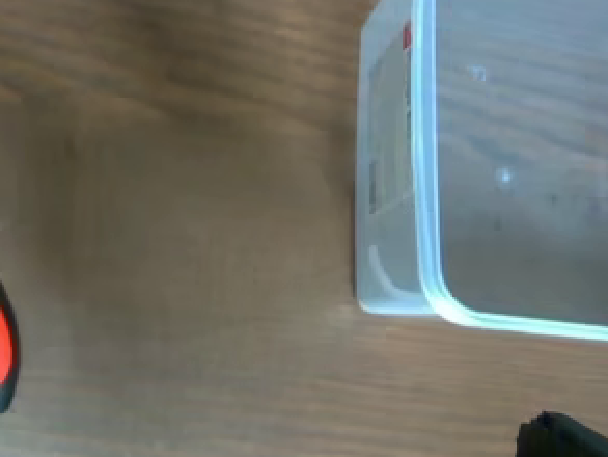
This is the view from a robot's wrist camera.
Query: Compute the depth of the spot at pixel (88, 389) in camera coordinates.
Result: approx. 29.9 cm
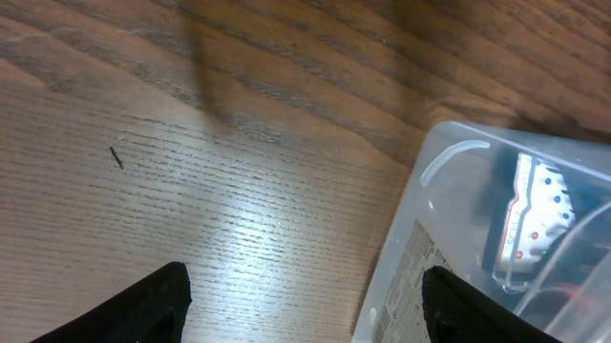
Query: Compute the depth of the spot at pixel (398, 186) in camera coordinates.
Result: approx. 16.0 cm
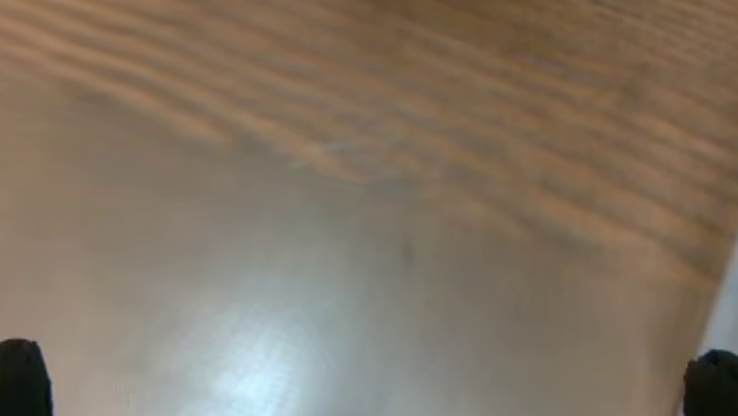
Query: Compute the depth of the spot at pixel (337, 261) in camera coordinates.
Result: approx. 28.7 cm
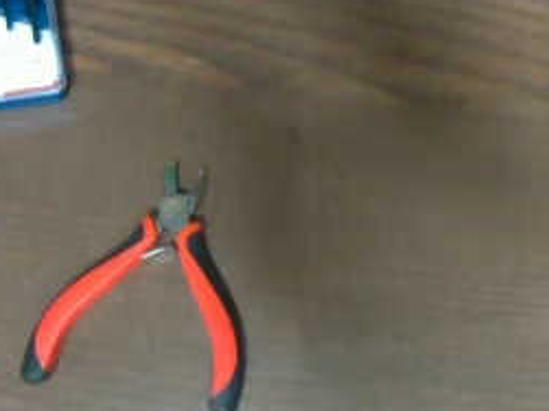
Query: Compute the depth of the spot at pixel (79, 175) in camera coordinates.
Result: approx. 33.4 cm
